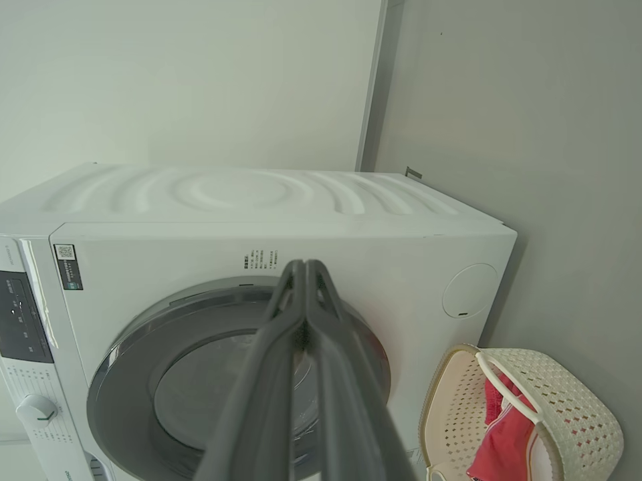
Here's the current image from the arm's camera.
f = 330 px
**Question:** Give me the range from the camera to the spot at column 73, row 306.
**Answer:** 38.9 cm, roughly.

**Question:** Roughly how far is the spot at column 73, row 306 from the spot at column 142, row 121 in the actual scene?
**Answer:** Roughly 64.7 cm in a straight line.

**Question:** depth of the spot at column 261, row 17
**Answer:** About 86.1 cm from the camera.

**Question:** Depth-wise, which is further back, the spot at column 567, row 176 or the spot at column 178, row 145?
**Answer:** That would be the spot at column 178, row 145.

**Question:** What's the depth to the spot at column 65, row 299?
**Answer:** Somewhere near 38.2 cm.

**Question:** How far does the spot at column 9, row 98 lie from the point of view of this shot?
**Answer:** Looks like 76.3 cm.

